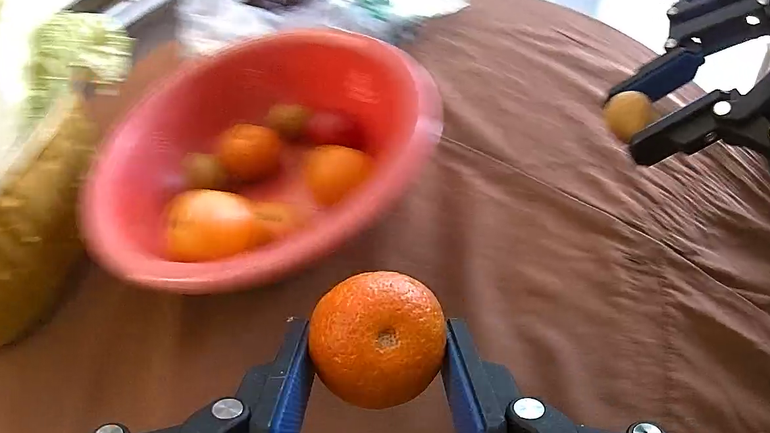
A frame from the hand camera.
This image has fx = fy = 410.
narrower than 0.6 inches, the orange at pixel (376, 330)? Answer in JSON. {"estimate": false}
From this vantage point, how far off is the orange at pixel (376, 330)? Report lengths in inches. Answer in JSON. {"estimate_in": 4}
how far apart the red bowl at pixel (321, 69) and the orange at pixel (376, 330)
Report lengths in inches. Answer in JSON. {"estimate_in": 8}
